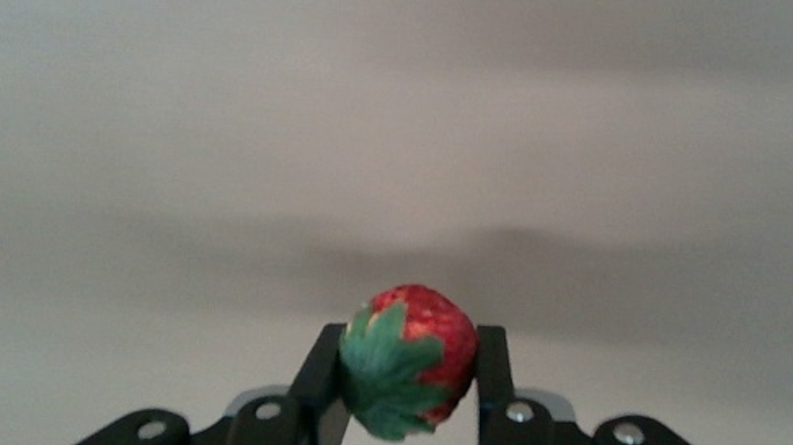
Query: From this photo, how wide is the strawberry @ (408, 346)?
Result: 3.1 cm
